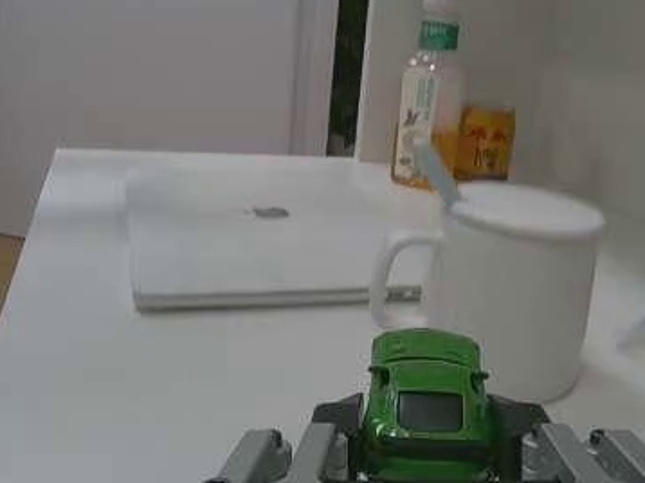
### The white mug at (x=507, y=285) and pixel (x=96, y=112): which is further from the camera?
pixel (x=96, y=112)

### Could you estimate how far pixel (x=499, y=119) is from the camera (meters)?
0.761 m

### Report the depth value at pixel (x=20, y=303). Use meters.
0.423 m

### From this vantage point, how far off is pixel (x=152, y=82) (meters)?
2.398 m

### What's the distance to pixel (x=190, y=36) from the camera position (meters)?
2.349 m

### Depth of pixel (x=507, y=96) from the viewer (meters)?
0.882 m

